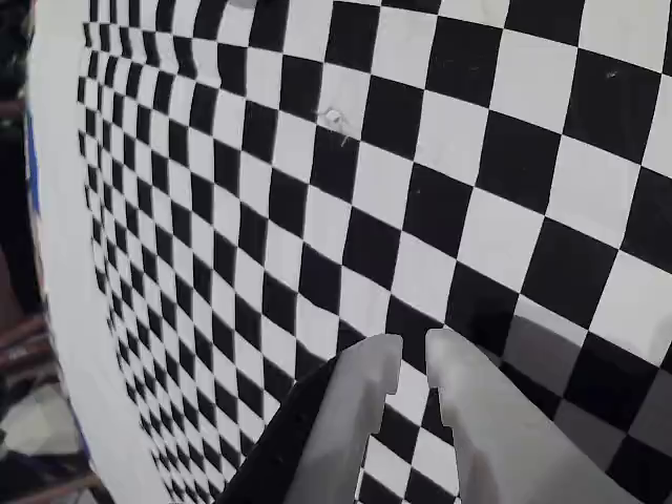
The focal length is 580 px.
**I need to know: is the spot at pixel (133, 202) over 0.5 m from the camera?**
no

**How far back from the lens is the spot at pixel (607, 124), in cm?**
11 cm

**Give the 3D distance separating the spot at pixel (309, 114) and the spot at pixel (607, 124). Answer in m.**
0.10 m

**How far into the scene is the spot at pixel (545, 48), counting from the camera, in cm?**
12 cm

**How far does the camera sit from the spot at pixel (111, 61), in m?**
0.29 m

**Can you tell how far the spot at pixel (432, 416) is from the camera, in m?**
0.17 m

